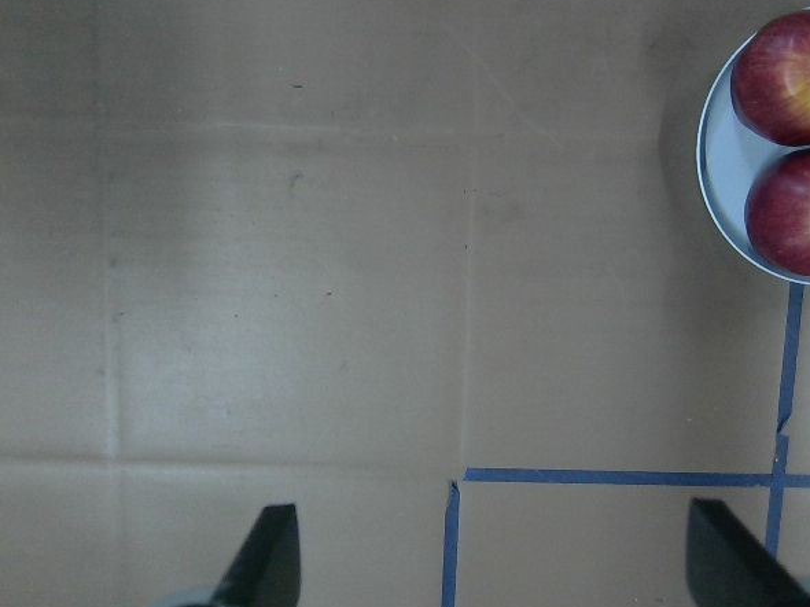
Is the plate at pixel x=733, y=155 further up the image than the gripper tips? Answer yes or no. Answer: Yes
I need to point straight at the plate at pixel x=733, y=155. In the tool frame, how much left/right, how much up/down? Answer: Right: 18.4 cm and up: 12.2 cm
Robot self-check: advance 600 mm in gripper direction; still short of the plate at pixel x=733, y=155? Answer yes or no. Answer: No
